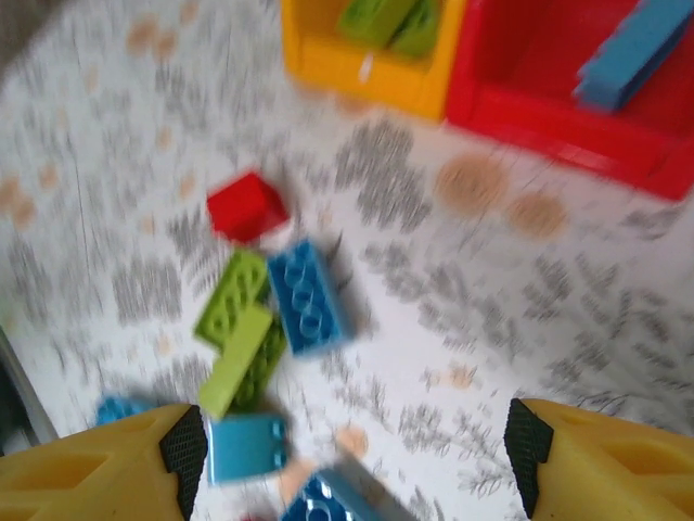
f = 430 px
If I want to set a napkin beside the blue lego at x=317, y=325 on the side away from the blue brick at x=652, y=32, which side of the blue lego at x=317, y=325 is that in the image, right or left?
left
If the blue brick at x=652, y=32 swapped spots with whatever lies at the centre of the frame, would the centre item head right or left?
right
